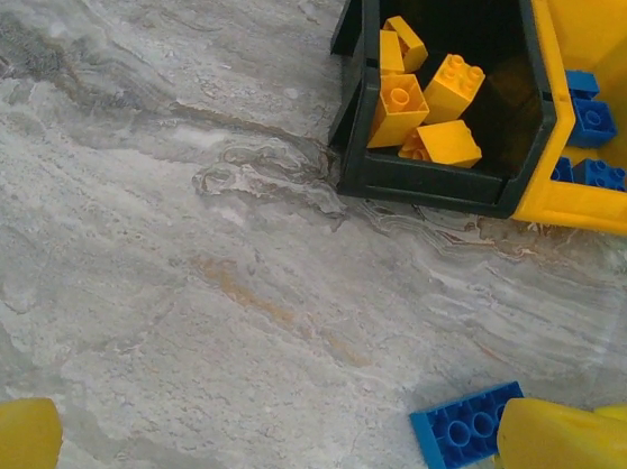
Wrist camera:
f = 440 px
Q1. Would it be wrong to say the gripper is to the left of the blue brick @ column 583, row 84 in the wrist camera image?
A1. no

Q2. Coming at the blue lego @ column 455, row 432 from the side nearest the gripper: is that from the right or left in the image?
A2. left

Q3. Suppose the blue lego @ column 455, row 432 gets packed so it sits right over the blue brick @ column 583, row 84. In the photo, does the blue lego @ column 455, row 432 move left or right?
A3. right

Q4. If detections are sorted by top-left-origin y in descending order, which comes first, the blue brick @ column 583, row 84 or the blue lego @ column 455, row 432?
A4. the blue lego

